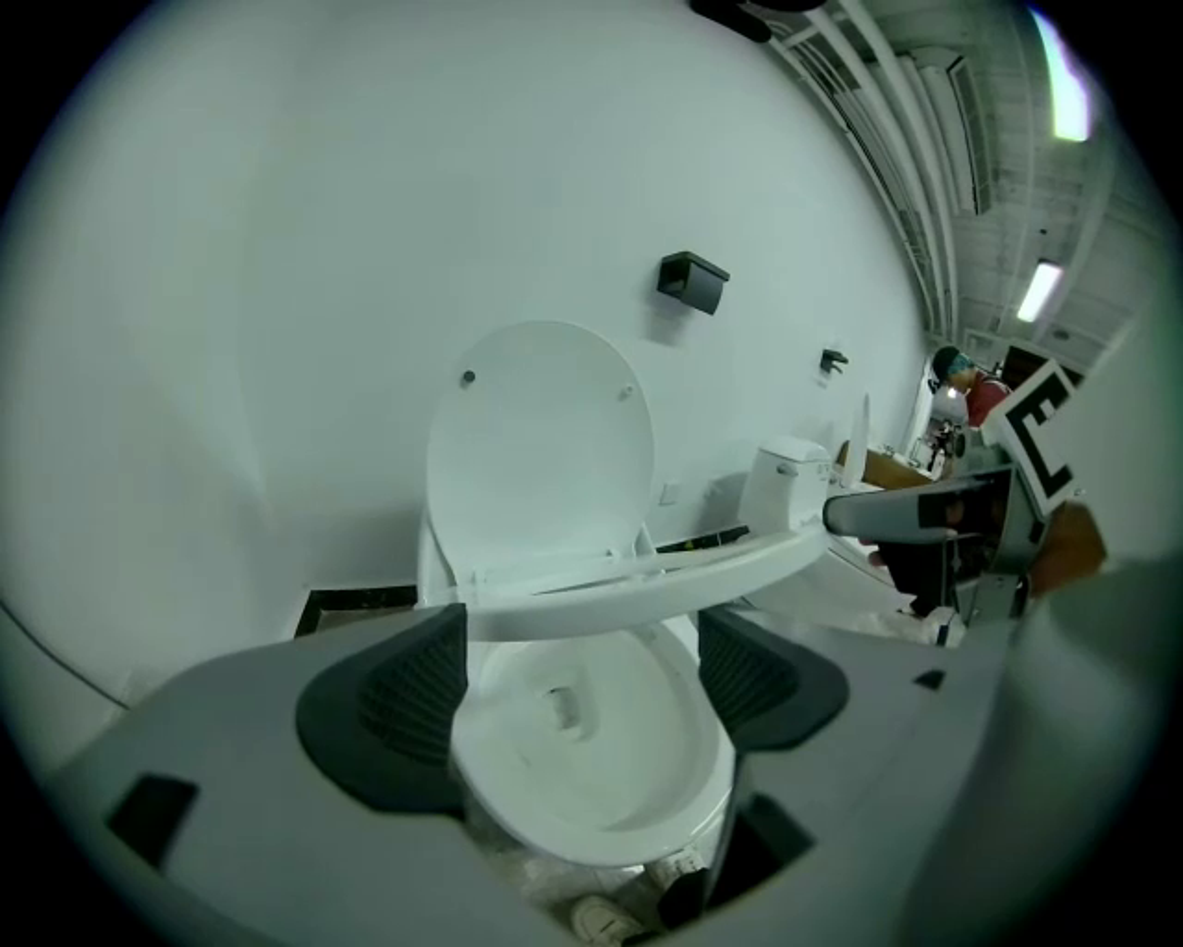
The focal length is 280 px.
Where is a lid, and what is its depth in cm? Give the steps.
Location: (540, 448)
Opposite edges: (519, 323), (553, 558)
Size in the image = √((553 - 519)² + (558 - 323)²) = 237 px
Physical size ≈ 37.5 cm
Depth = focal length × physical size / size in the image = 280 × 37.5 / 237 = 44.3 cm
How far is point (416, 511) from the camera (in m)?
0.681
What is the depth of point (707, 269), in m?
0.620
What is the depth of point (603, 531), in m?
0.494
